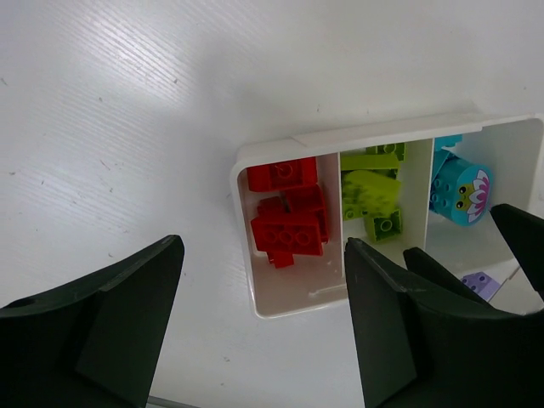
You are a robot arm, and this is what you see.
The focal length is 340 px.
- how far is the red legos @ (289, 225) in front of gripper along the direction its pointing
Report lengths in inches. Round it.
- 4 in
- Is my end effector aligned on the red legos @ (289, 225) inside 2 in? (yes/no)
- No
